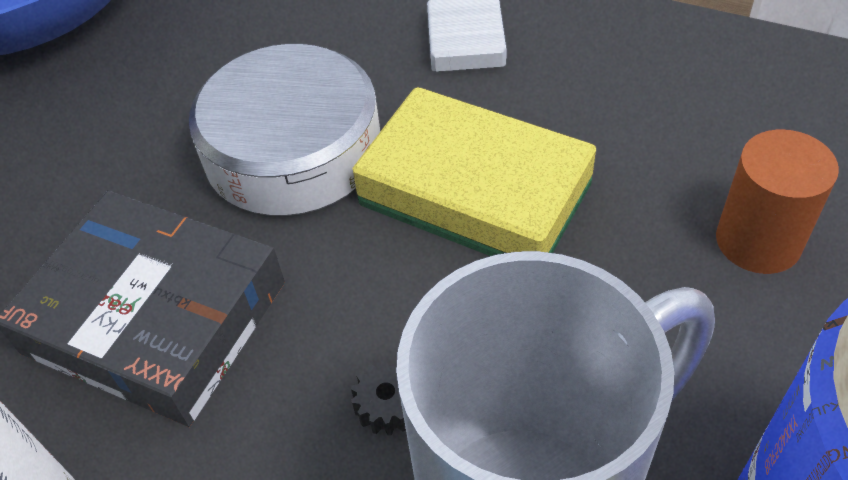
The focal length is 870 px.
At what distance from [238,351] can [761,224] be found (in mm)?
213

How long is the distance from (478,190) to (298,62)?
0.11 meters

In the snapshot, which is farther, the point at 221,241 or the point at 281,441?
the point at 221,241

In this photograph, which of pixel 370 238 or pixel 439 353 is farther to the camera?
pixel 370 238

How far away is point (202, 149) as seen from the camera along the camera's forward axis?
0.38 m

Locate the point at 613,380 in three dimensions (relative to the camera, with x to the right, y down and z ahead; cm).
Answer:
(5.7, 4.2, 26.1)

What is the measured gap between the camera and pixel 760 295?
35.6cm

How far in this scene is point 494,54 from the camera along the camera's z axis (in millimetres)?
440

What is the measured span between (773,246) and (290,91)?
0.22 meters

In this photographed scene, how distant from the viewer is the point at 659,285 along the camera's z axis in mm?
362

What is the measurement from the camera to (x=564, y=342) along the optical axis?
267 millimetres

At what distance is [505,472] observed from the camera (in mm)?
312

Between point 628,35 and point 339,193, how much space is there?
18.2 centimetres

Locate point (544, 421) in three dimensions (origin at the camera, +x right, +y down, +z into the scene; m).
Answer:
(0.043, 0.065, 0.313)

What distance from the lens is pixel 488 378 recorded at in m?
0.29

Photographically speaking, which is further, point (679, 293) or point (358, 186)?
point (358, 186)

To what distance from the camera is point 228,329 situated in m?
0.34
